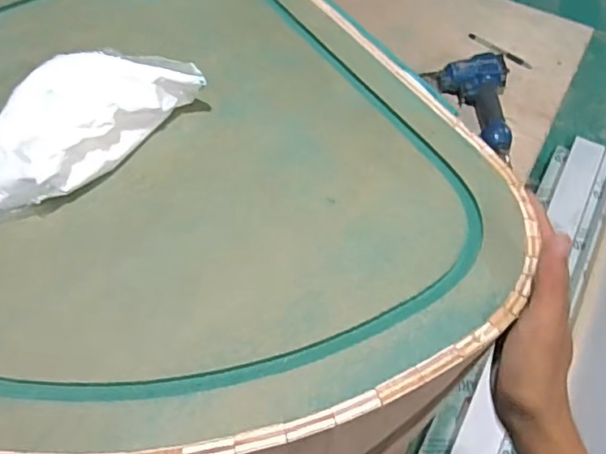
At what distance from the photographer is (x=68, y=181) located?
1.297ft

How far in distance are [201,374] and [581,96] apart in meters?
2.16

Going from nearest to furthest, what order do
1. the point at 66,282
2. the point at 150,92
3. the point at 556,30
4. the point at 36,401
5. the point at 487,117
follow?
the point at 36,401 < the point at 66,282 < the point at 150,92 < the point at 487,117 < the point at 556,30

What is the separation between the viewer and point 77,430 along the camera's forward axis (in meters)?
0.33

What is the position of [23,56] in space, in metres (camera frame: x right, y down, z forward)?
(-0.256, -0.157, 0.485)

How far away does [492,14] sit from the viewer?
1097 mm

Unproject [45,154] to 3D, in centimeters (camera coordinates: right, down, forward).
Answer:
(-17.8, -5.1, 37.2)

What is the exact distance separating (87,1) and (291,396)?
0.42 meters

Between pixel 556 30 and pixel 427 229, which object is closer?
pixel 427 229

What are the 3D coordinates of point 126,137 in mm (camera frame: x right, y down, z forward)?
(-140, -72, 425)

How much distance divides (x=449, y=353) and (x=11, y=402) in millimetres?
269

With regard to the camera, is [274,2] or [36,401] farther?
[274,2]

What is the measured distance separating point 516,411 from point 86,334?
11.23 inches

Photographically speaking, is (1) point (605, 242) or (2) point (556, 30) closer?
(2) point (556, 30)

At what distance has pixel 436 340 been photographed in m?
0.35

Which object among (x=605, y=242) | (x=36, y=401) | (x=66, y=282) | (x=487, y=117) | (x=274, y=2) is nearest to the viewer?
(x=36, y=401)

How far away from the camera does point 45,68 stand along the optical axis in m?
0.42

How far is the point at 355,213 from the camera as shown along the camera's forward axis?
1.308 ft

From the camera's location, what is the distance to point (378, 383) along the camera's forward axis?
34.1 centimetres

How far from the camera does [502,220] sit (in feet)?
1.30

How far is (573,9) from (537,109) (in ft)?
5.30

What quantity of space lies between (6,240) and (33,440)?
0.15m

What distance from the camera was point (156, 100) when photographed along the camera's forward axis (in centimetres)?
42.0
